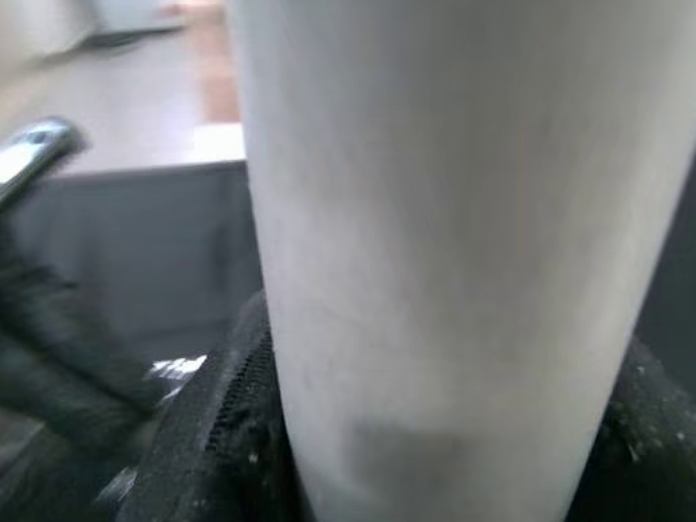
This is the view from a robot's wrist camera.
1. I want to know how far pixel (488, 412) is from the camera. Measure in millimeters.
Roughly 52 mm.
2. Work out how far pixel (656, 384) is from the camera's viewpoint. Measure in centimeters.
6.3 cm, roughly.
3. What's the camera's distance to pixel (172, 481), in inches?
Around 2.3 in.
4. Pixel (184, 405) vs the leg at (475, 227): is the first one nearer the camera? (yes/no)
no
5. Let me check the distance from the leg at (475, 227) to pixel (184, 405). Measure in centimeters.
Looks like 4.2 cm.
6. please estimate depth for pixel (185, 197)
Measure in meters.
Roughly 0.414 m.
